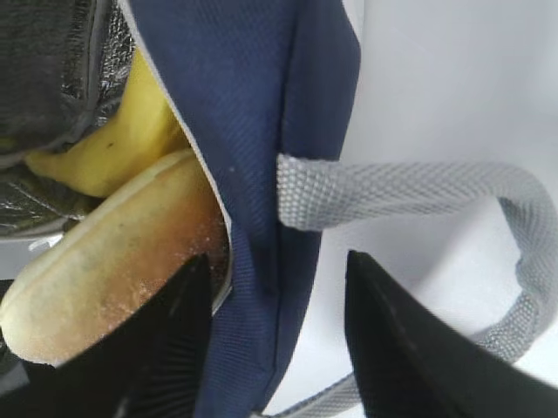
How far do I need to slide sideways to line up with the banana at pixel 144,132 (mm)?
60 millimeters left
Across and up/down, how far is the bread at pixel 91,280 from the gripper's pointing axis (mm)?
70 millimeters left and 25 millimeters down
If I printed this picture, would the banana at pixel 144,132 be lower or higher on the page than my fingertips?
higher
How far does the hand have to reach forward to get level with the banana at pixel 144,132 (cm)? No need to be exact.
10 centimeters
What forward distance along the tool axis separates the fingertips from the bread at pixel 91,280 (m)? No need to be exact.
0.04 meters
